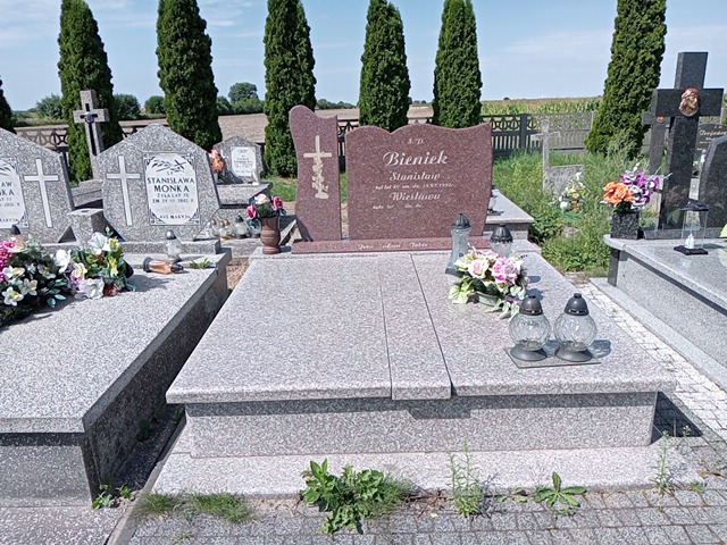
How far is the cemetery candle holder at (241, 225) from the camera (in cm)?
580.0
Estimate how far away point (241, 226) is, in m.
5.732
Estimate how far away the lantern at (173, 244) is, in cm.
380.8
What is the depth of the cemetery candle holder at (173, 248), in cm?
380.8
